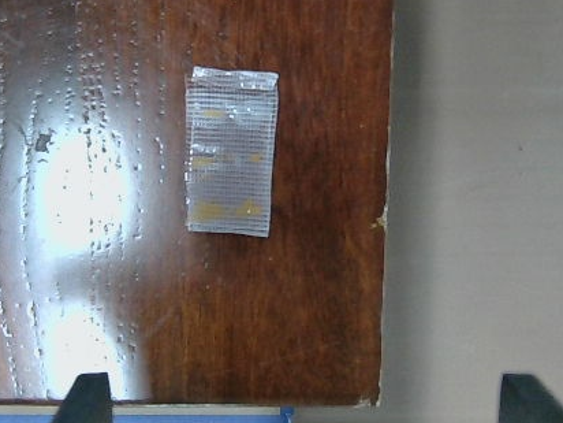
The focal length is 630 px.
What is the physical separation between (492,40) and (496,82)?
28mm

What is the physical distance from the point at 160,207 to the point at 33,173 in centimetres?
4.8

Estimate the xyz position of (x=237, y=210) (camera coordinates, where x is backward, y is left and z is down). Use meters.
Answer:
(-0.233, 0.016, -0.001)

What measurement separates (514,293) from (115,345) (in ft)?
1.05

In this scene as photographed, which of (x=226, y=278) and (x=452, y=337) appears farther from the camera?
(x=452, y=337)

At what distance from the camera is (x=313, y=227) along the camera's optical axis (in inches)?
9.33

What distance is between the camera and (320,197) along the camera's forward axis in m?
0.23

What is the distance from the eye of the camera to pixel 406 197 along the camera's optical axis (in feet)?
1.48

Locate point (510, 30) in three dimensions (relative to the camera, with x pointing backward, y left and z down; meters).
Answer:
(-0.430, -0.153, -0.121)

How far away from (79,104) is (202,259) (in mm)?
73

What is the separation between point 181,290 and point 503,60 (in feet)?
0.98

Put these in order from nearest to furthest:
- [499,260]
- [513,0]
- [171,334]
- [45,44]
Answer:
1. [45,44]
2. [171,334]
3. [513,0]
4. [499,260]

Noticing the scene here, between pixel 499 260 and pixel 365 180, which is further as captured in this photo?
pixel 499 260

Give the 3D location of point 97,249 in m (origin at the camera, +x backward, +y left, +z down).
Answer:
(-0.235, 0.069, 0.014)

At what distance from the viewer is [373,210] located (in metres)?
0.24

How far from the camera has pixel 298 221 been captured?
0.24 m

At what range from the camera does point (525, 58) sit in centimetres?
43.4

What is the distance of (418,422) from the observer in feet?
1.59

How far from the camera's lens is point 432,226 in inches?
17.91

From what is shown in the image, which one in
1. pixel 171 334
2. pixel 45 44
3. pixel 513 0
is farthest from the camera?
pixel 513 0

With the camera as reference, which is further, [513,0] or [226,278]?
[513,0]

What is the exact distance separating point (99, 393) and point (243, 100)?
0.400ft

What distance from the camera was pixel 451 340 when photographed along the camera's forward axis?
1.550 ft
